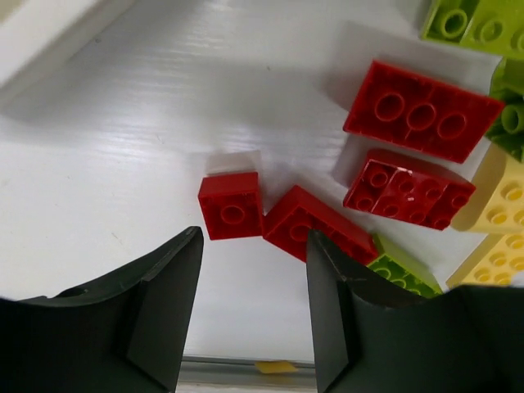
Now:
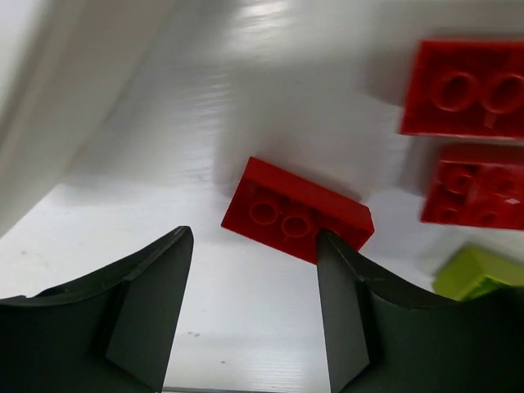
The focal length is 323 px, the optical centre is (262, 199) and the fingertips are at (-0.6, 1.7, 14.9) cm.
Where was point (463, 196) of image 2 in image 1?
[378, 190]
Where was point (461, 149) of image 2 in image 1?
[383, 153]
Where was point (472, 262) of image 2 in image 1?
[378, 243]
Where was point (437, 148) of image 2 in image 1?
[366, 149]
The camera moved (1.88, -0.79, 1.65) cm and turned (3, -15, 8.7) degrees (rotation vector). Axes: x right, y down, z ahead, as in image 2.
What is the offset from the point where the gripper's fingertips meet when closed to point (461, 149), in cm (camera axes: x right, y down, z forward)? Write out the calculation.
Same point in image 1: (383, 153)
Lens distortion: small, but the parallax is too slight for a reliable depth
Depth by eye ≈ 13.2 cm
Right of the camera ≈ 8.3 cm
Down from the camera ≈ -2.1 cm
From the fingertips = (right, down, depth) - fingertips = (8.3, -2.1, 13.2) - (-0.6, 1.7, 14.9) = (8.9, -3.8, -1.7) cm
Would the fingertips close on that exact spot? no
